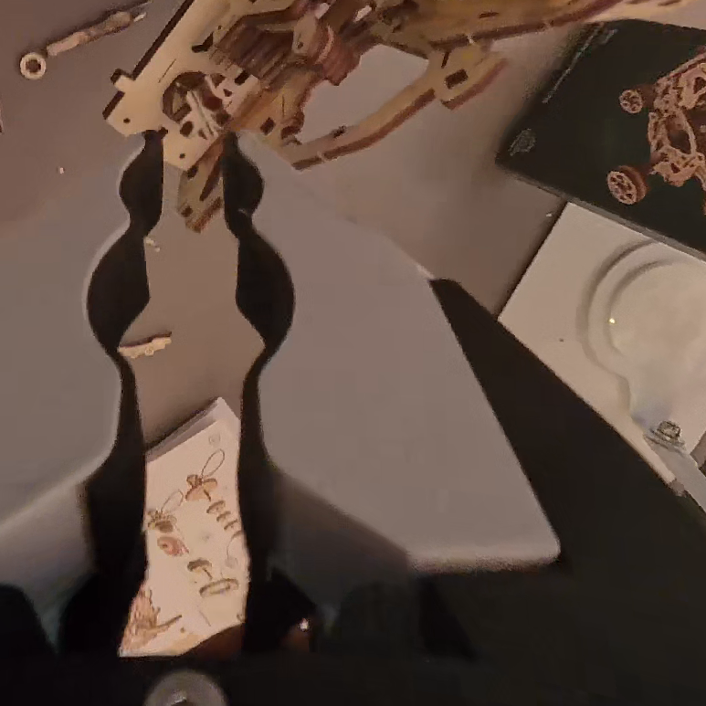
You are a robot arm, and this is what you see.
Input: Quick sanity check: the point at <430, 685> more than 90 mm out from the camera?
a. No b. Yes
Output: a
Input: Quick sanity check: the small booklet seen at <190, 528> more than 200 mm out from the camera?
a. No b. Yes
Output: b
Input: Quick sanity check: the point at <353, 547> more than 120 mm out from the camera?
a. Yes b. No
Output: b
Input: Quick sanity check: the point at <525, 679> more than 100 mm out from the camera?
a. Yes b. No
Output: b
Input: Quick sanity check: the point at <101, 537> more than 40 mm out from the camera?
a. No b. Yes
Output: b
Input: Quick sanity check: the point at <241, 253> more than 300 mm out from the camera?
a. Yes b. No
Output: b
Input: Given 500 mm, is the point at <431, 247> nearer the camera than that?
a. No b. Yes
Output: b
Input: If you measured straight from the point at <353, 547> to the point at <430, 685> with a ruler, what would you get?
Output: 16 mm.
